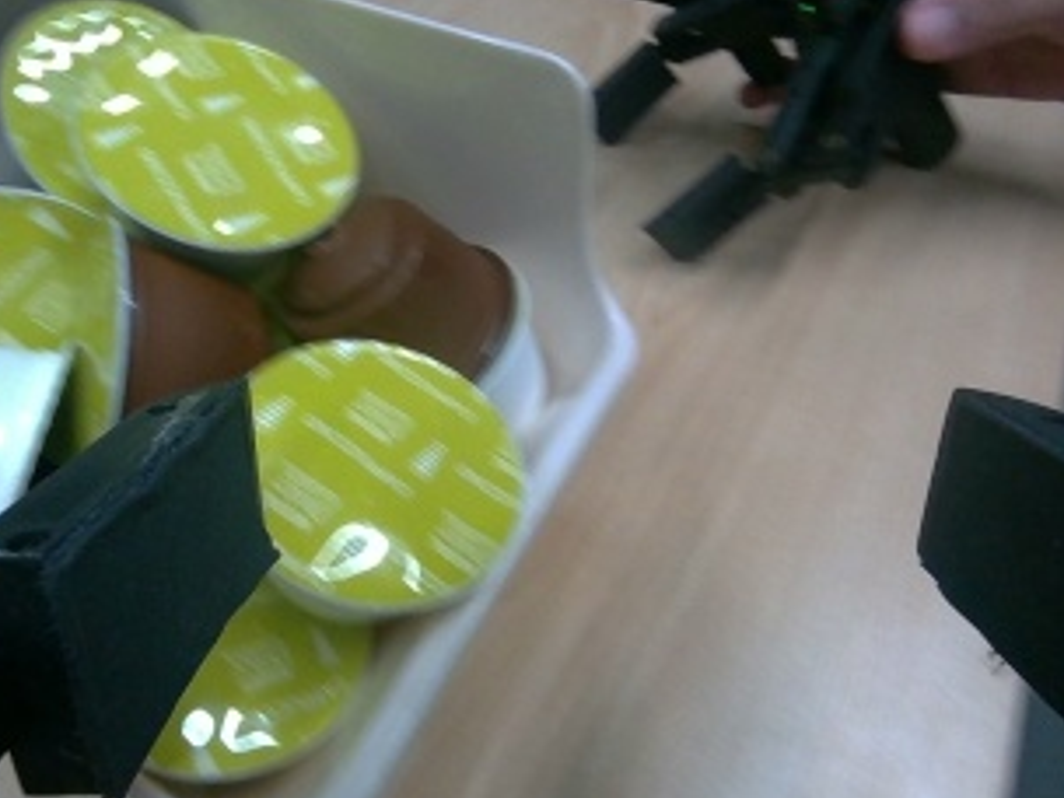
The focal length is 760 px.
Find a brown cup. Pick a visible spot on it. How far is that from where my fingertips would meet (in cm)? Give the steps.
Where the fingertips would meet: pixel (586, 446), depth ≈ 11.4 cm
Brown cup: pixel (390, 281), depth ≈ 16.0 cm
Forward = object depth − fingertip depth = 16.0 − 11.4 = 4.6 cm
Right of the fingertips ≈ -3.7 cm
Down from the fingertips ≈ -3.2 cm
Total distance = √(forward² + right² + down²) = √(4.6² + (-3.7)² + (-3.2)²) = 6.7 cm
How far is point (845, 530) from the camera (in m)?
0.210
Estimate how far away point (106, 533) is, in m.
0.063
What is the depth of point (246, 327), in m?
0.155
